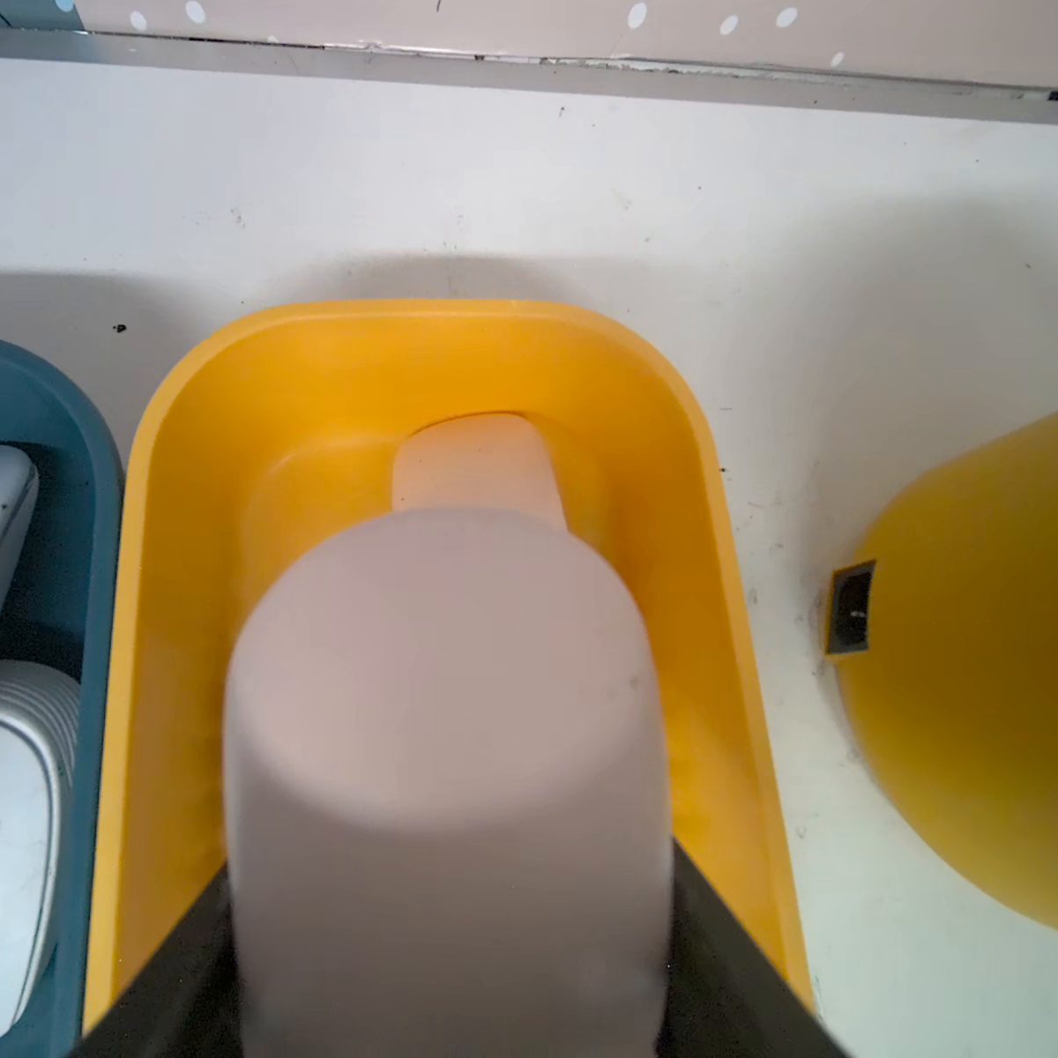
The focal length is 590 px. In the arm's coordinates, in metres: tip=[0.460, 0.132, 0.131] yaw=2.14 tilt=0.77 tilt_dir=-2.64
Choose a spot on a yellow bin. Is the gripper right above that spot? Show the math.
Yellow bin: pixel (279, 420)
Going straight down, the gripper lands at: (440, 786)
Gap right in the picture ≈ -0.059 m
Gap up in the picture ≈ 0.112 m
Picture right, in the arm's axes = (cos(yaw), sin(yaw)) = (cos(2.14), sin(2.14)) = (-0.539, 0.842)
Picture up, in the arm's axes = (-sin(yaw), cos(yaw)) = (-0.842, -0.539)
Move = gap right * picture right + gap up * picture up = -0.059 * (-0.539, 0.842) + 0.112 * (-0.842, -0.539) = (-0.063, -0.110) m
New position = tip + move = (0.460, 0.132) + (-0.063, -0.110) = (0.397, 0.022) m
Distance to move = sqrt((-0.063)^2 + (-0.110)^2) = 0.127 m
Lined up (within 0.02 m)? 0.127 >= 0.02, so no
